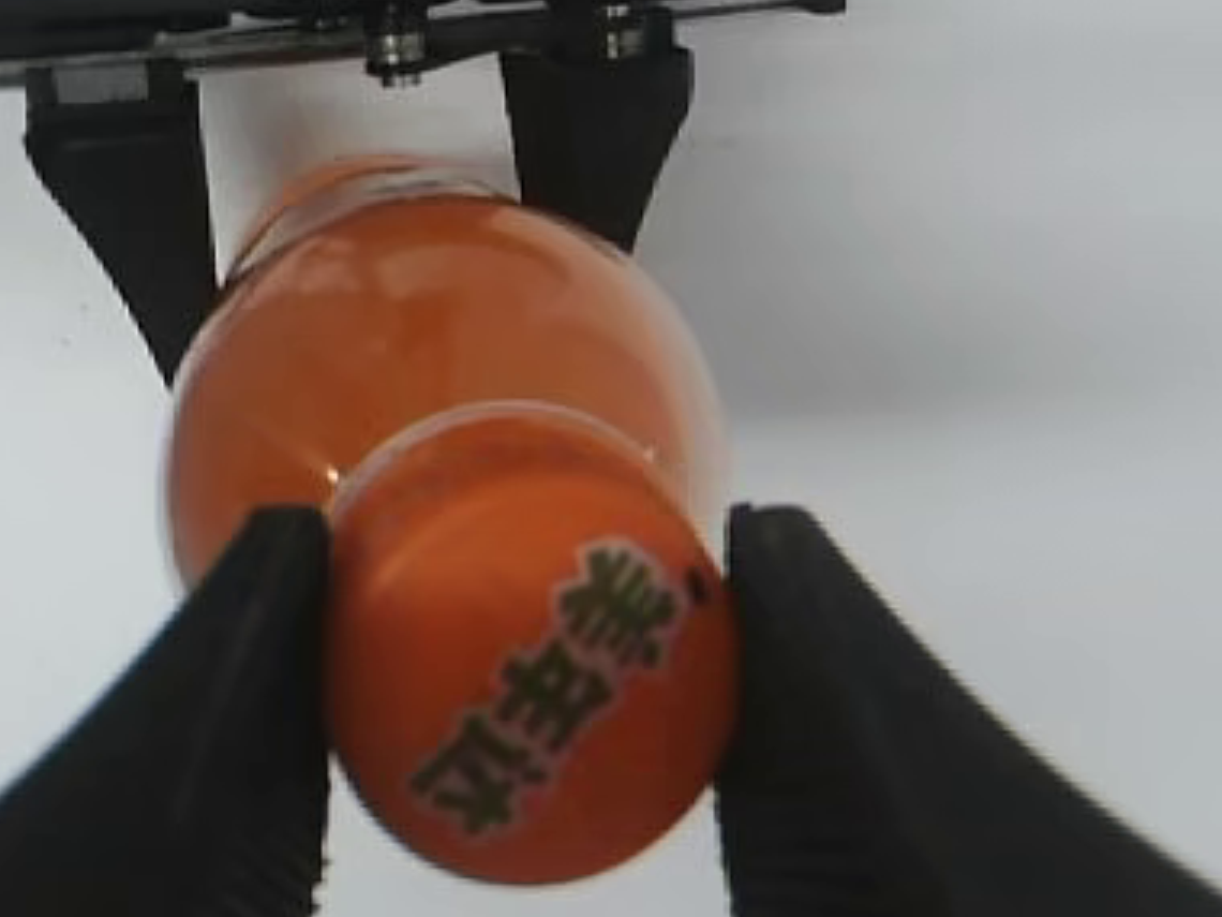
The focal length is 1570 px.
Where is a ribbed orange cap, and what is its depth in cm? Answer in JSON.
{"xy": [528, 625], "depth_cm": 10.1}
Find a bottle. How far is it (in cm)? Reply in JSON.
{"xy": [429, 361], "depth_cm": 13.9}
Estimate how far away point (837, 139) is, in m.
0.353
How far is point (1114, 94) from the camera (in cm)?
35.9
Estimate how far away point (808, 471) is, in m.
0.358
